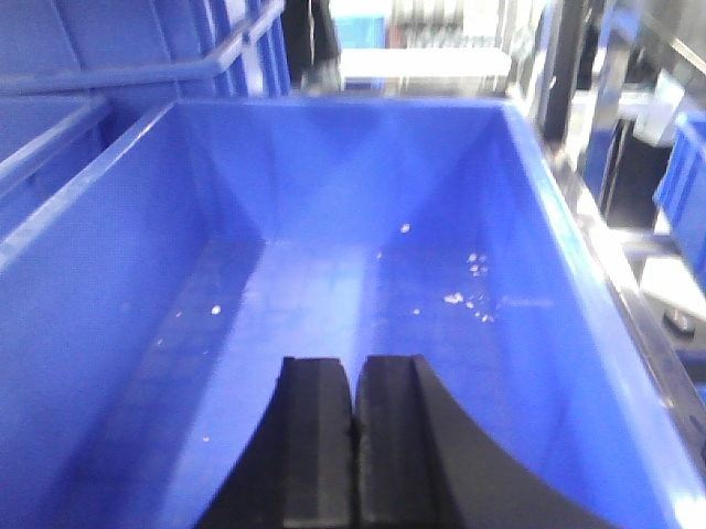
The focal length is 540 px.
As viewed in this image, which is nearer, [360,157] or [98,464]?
[98,464]

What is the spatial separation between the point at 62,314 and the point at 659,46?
727 mm

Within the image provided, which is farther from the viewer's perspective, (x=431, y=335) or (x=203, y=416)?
(x=431, y=335)

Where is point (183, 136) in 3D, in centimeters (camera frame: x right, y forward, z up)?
(-17.1, 55.6, 11.2)

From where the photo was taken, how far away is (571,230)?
0.333 m

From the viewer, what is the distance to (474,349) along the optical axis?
0.476m

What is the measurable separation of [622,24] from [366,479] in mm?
875

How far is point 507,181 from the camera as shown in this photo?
1.518 feet

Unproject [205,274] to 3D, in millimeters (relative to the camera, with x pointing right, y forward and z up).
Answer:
(-153, 570, -30)

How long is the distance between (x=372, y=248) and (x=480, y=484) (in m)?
0.533

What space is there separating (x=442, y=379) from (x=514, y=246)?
0.404ft

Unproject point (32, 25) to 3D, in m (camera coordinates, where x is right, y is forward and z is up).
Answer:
(-0.315, 0.543, 0.217)

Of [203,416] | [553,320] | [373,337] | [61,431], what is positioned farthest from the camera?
[373,337]

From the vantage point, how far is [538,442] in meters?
0.342

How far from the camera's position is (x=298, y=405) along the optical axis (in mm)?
95

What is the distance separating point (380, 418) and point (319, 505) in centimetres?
2.2

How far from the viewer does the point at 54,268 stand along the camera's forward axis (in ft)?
1.162

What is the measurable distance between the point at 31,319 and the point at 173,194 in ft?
0.731

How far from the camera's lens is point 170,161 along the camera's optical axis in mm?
526

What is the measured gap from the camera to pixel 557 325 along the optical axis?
1.019 ft

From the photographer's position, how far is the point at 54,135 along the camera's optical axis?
0.473 m

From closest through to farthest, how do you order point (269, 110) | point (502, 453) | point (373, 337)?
point (502, 453)
point (373, 337)
point (269, 110)

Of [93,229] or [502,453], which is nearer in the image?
[502,453]
